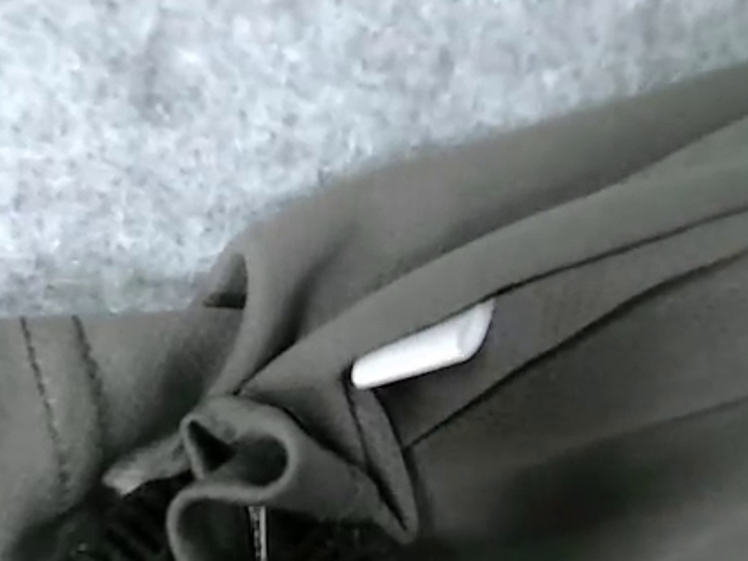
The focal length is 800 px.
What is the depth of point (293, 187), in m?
0.124
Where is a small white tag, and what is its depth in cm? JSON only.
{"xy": [422, 353], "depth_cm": 11.8}
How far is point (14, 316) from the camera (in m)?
0.129
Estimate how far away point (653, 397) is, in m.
0.130
